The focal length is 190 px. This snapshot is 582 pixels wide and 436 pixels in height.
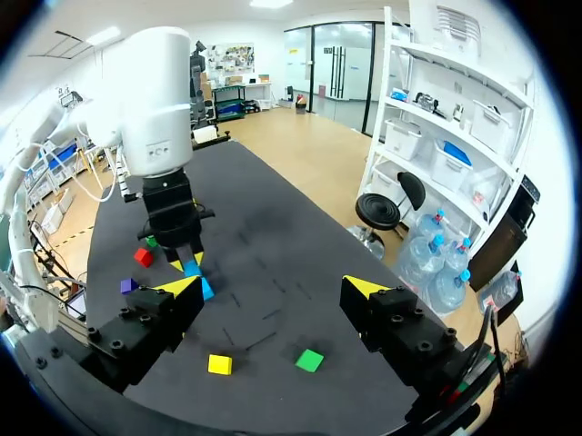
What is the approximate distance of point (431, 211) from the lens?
124.0cm

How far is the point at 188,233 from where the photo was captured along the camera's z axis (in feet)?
0.731

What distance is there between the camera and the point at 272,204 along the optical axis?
1.704ft

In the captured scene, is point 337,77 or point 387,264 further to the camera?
point 337,77

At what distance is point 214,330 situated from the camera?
275 mm

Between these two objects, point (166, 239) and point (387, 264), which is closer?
point (166, 239)

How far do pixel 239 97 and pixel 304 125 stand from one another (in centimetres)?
164.7

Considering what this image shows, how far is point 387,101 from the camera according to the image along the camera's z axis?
3.389ft

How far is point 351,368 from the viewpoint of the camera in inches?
8.66

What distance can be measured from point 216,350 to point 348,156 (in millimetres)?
2543

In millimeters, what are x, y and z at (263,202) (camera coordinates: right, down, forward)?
(-42, -26, 527)

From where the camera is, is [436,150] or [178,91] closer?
[178,91]

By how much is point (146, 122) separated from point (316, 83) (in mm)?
4179

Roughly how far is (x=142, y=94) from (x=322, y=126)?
3.506m

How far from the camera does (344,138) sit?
111.67 inches

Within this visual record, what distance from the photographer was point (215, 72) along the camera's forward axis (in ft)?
10.194

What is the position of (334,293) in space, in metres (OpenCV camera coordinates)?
(0.106, 0.157, 0.332)

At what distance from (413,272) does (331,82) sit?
3.592m

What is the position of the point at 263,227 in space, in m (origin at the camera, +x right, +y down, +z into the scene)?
(-0.037, 0.038, 0.458)

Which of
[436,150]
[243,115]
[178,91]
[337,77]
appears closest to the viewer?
[178,91]

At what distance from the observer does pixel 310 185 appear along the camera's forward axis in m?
1.884

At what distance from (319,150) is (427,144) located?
4.923 ft

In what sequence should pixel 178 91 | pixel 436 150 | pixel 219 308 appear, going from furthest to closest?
pixel 436 150, pixel 219 308, pixel 178 91
